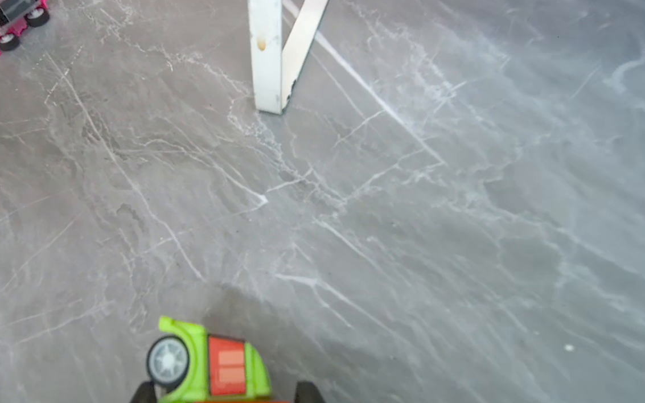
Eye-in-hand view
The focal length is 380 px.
### Along the viewing direction, how far away is the pink toy car seen at (5, 4)? Roughly is fine.
Approx. 17 cm.

### the depth at the green toy car seen at (214, 402)? Roughly is fine.
Approx. 8 cm.

### Any idea how far the pink toy car seen at (5, 4) is from the green toy car seen at (214, 402)? Roughly is fine.
Approx. 22 cm.

### From where this photo was taken, how far away is the spot at (331, 179)? Roughly is fine.
Approx. 15 cm.

